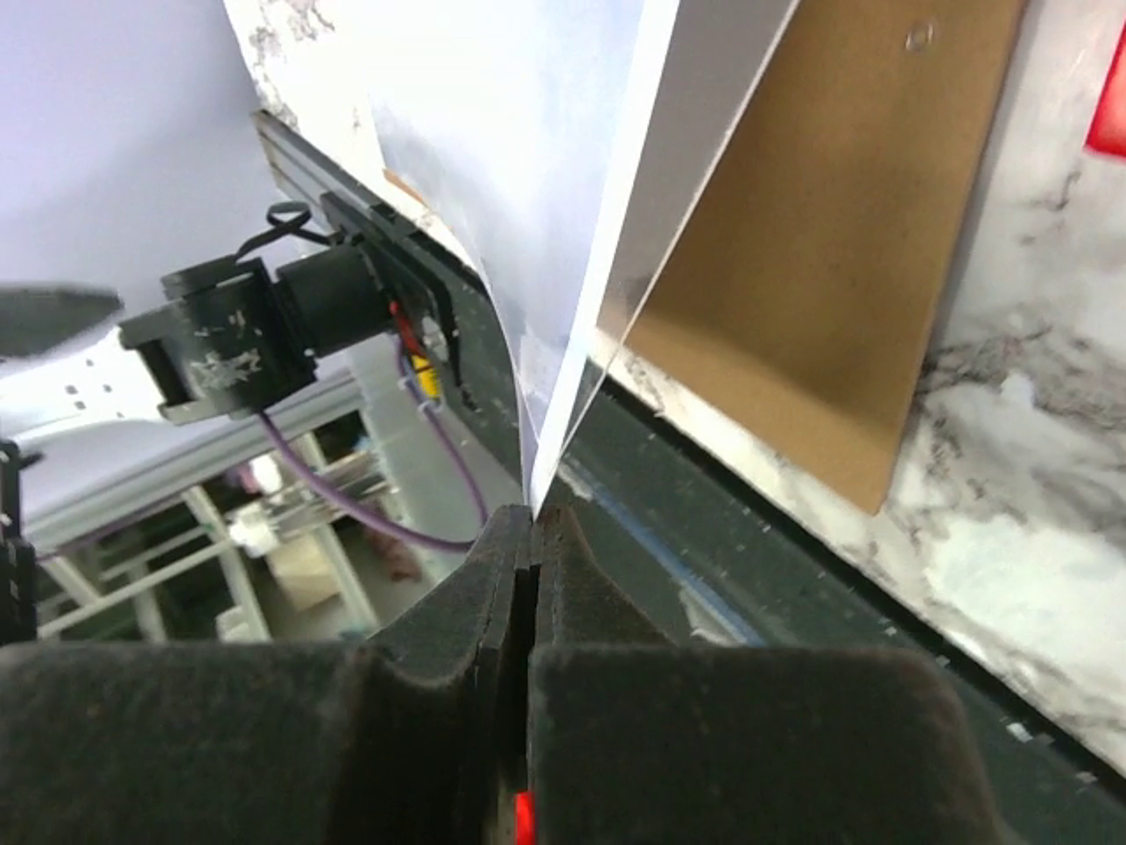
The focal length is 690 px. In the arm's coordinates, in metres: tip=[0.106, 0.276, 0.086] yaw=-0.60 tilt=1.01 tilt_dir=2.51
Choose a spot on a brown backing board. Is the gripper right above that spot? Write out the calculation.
Brown backing board: at (787, 312)
Going straight down, the gripper lands at: (774, 392)
Offset right in the image ≈ -0.003 m
Offset up in the image ≈ 0.024 m
Image right, in the arm's axes = (cos(yaw), sin(yaw)) = (cos(-0.60), sin(-0.60)) = (0.825, -0.565)
Image up, in the arm's axes = (-sin(yaw), cos(yaw)) = (0.565, 0.825)
Move = offset right × image right + offset up × image up = -0.003 × (0.825, -0.565) + 0.024 × (0.565, 0.825) = (0.011, 0.021) m
New position = tip + move = (0.106, 0.276) + (0.011, 0.021) = (0.117, 0.297) m
Distance to move = √(0.011² + 0.021²) = 0.024 m
Lined up (within 0.02 m)? 0.024 ≥ 0.02, so no
